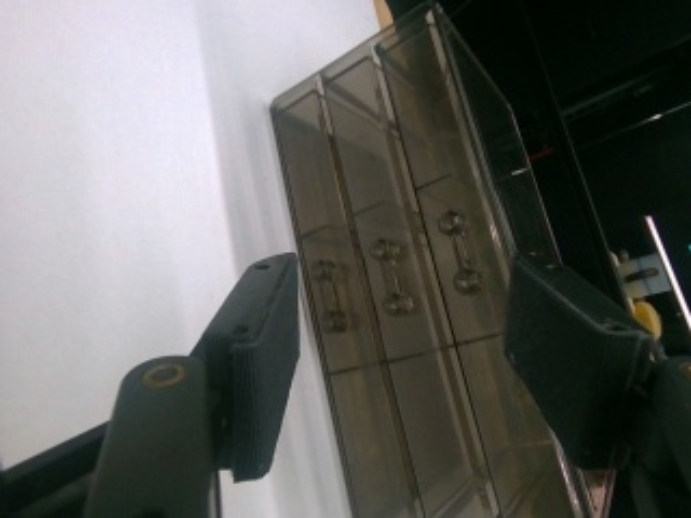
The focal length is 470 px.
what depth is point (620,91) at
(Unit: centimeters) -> around 152.3 centimeters
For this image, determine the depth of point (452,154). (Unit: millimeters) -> around 203 millimeters
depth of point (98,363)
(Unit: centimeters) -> around 14.3 centimeters
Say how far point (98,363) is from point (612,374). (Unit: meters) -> around 0.137 meters
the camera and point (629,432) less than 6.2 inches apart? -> yes
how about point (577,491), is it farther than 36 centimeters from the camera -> no
